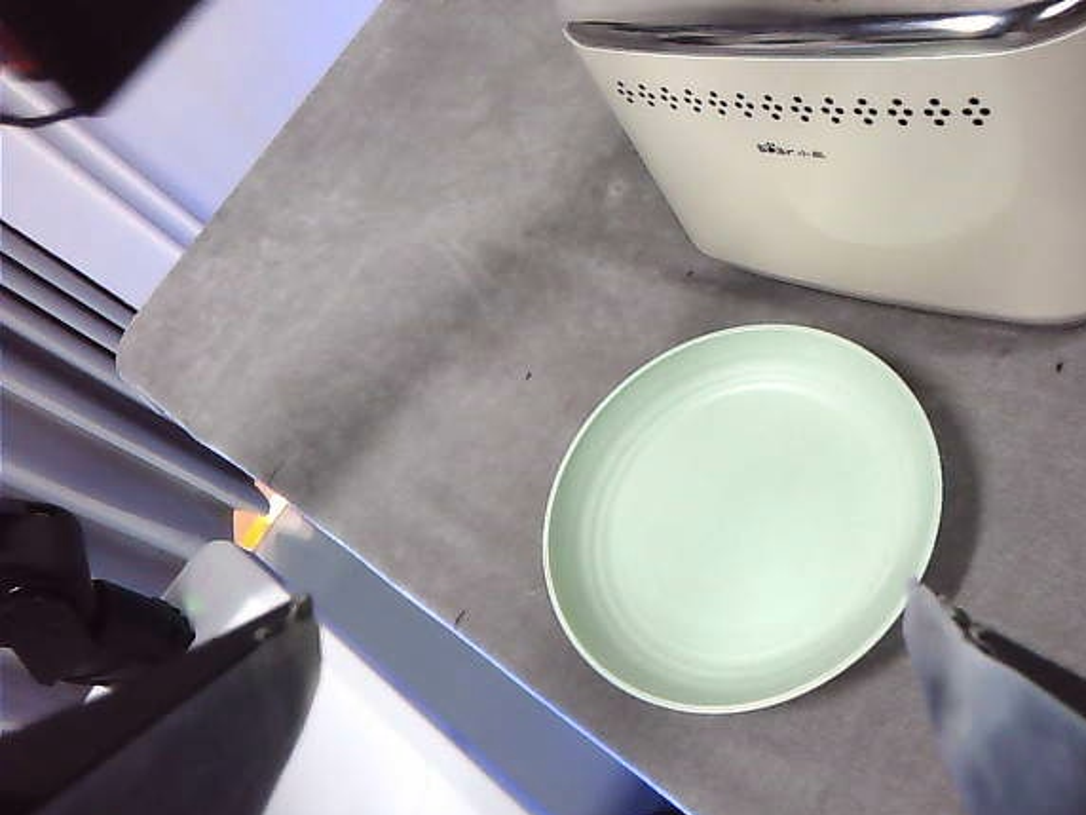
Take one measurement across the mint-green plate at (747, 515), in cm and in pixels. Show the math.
Physical size ≈ 19.6 cm
Edge pixels: (638, 697), (844, 338)
Size in pixels = √((844 - 638)² + (697 - 338)²) = 414 px
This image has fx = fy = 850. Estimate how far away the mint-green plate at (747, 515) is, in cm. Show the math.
Depth = focal length · physical size / size in pixels = 850 · 19.6 / 414 = 40.2 cm
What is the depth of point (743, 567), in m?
0.406
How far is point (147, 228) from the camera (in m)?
1.390
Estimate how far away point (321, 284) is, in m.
0.694
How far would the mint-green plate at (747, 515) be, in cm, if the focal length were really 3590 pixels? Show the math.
Depth = focal length · physical size / size in pixels = 3590 · 19.6 / 414 = 170.0 cm
